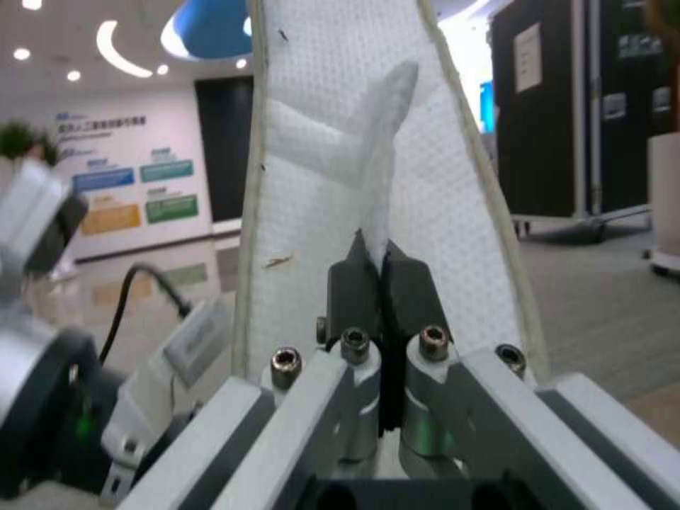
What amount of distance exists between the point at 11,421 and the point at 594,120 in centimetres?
265.8

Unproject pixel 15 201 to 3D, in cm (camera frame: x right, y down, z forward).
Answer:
(-15.8, -1.9, 16.2)

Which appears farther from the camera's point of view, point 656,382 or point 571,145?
point 571,145

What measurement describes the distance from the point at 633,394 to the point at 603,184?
1.739 meters

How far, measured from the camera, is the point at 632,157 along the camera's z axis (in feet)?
7.026

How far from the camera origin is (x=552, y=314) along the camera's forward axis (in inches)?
48.77

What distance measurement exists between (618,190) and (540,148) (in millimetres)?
497

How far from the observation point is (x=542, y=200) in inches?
92.88

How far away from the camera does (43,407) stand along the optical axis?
0.144 metres

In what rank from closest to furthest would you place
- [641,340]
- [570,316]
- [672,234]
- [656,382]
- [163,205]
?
[656,382] < [641,340] < [570,316] < [672,234] < [163,205]

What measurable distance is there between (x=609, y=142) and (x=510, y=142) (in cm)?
60.1

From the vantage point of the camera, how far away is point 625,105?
6.612 feet

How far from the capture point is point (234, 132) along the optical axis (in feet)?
17.601

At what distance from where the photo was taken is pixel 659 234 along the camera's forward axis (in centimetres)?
140.9

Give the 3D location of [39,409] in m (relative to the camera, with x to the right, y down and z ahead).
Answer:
(-0.129, 0.050, 0.143)

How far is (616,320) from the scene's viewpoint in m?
1.118

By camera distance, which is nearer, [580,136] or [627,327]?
[627,327]

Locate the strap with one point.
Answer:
[386, 177]
